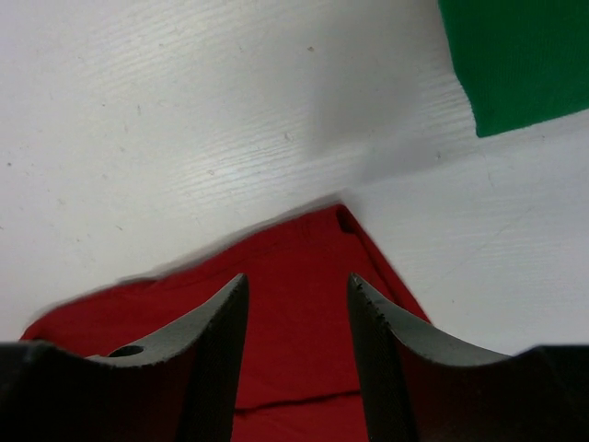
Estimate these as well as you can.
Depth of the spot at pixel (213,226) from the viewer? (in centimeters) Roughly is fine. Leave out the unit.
22

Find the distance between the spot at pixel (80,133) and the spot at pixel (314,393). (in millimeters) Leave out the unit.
267

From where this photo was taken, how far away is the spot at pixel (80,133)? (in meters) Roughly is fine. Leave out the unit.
0.19

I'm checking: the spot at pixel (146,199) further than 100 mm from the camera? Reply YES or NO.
YES

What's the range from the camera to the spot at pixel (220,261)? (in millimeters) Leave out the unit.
227

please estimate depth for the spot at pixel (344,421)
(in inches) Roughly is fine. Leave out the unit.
13

